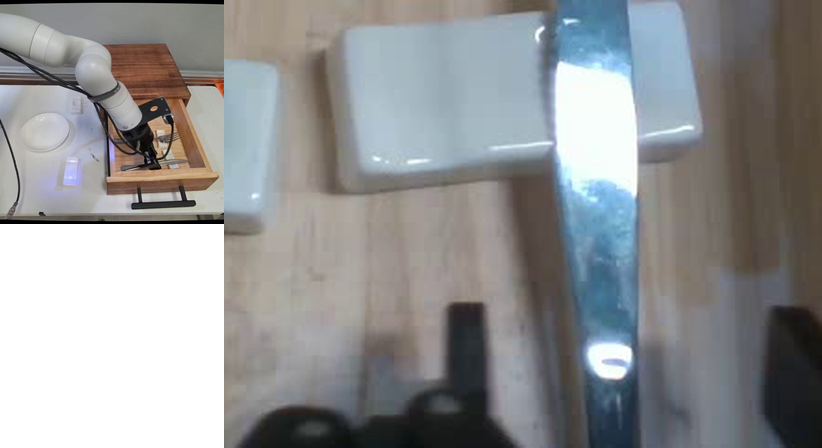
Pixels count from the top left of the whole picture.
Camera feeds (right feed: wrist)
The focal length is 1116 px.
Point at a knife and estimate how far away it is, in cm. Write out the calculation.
Pixel: (597, 180)
Endpoints: (557, 182), (638, 178)
Apparent size = sqrt((638 - 557)^2 + (182 - 178)^2) = 81 px
True size: about 1.7 cm
Depth = focal length * true size / apparent size = 1116 * 1.7 / 81 = 23.4 cm
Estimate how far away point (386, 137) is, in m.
0.22
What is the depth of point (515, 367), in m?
0.23
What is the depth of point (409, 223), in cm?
23.3
